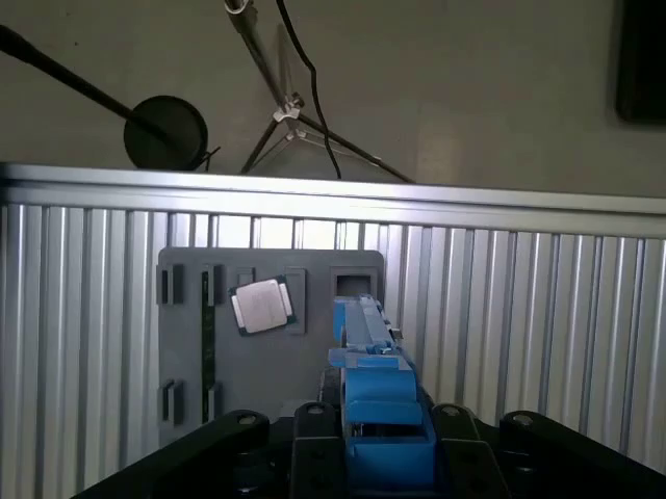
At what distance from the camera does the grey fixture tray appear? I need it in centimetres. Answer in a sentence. Along the camera's viewing axis, the grey fixture tray is 37.2 centimetres out.
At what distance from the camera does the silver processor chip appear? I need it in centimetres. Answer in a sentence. Along the camera's viewing axis, the silver processor chip is 36.4 centimetres out.
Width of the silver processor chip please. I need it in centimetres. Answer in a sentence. The silver processor chip has a width of 5.0 centimetres.
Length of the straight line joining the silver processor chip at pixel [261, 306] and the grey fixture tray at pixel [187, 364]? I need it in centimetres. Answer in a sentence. The real-world distance between the silver processor chip and the grey fixture tray is approximately 8.8 centimetres.
